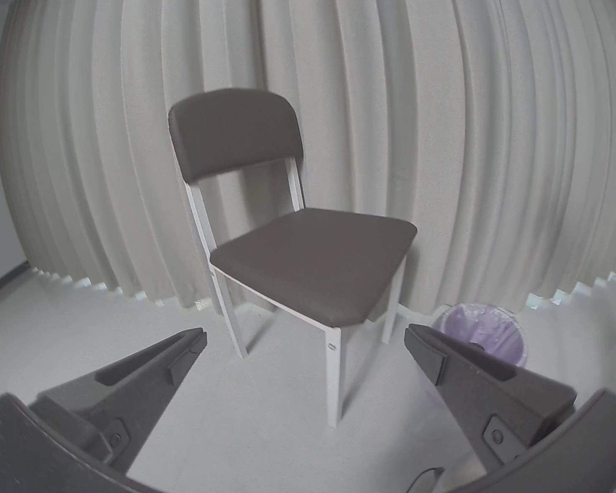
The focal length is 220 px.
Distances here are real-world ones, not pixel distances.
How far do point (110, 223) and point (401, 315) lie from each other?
1323 millimetres

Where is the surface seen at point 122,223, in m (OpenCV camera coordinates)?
(-0.790, -0.077, 0.736)

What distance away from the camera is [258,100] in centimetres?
48.2

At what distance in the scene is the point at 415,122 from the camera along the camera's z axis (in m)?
0.536

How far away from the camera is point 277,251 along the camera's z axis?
42.4 centimetres

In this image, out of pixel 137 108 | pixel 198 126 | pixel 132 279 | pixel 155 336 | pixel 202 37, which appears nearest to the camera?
pixel 198 126

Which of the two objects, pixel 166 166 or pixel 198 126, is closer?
pixel 198 126

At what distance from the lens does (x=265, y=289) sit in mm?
349

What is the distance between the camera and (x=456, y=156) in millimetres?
509

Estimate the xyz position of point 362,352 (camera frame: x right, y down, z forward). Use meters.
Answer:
(0.180, 0.355, 0.681)

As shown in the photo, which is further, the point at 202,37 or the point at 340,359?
the point at 202,37

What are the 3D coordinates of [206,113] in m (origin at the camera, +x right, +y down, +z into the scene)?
(-0.224, -0.288, 0.393)

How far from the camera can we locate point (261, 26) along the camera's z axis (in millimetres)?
468

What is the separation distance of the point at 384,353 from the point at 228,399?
1.658ft

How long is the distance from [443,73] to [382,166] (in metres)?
0.327

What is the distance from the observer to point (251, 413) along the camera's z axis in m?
0.520

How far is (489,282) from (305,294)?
0.781m

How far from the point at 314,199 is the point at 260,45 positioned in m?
0.548

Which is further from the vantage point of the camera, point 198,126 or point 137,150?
point 137,150

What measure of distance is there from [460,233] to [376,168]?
0.393 metres

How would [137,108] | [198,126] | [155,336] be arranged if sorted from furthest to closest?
[155,336], [137,108], [198,126]

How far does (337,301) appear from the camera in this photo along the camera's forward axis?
29.6 cm

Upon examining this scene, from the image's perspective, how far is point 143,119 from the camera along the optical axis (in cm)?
54.4
